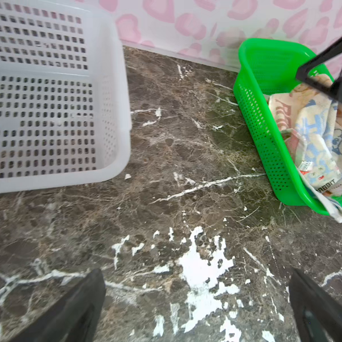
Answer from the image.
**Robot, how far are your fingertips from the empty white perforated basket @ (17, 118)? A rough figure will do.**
Roughly 36 centimeters.

